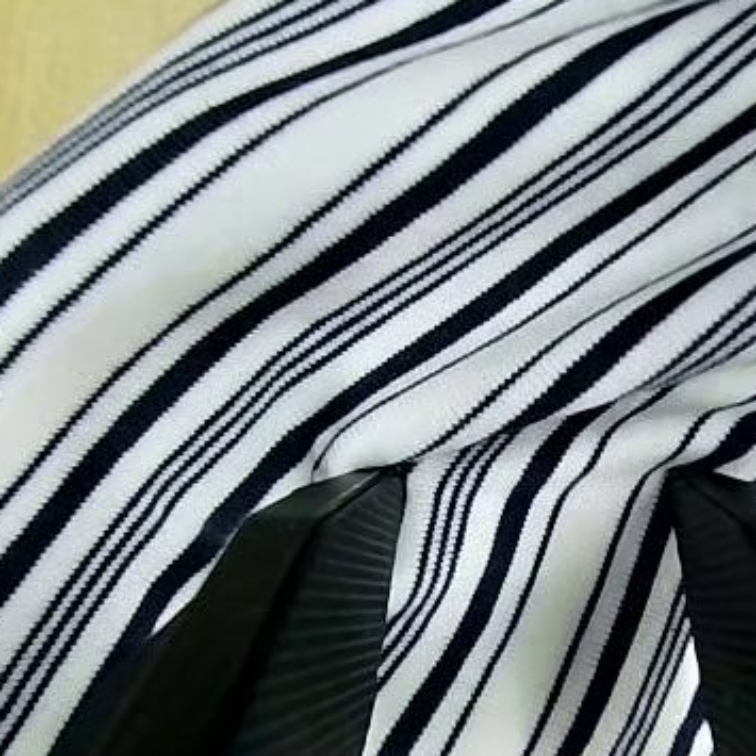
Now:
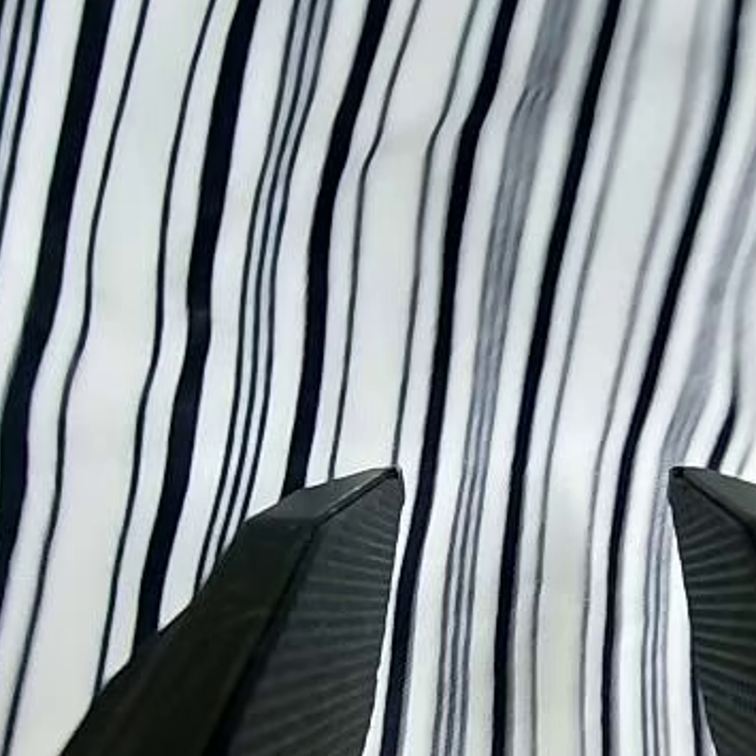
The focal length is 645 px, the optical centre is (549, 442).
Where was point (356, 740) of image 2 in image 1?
on the gripper
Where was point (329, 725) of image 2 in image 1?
on the gripper
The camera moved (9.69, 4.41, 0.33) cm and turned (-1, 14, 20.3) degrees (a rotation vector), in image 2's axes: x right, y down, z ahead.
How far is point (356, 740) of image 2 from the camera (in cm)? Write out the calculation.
Match in image 1: it moves with the camera, so can't triangulate
Depth by eye: about 8.1 cm
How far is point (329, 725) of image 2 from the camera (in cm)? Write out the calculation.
Match in image 1: it moves with the camera, so can't triangulate
Depth by eye: about 7.1 cm
